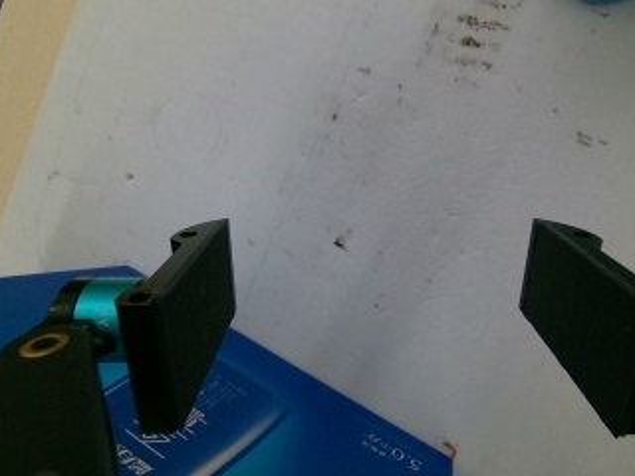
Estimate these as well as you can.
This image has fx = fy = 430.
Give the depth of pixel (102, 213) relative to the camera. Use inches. 12.1
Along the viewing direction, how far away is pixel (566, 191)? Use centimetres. 22.2
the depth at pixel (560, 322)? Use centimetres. 9.2
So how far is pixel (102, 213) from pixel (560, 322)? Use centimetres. 29.9
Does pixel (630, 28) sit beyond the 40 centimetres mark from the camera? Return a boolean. False
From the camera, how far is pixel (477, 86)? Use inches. 9.2
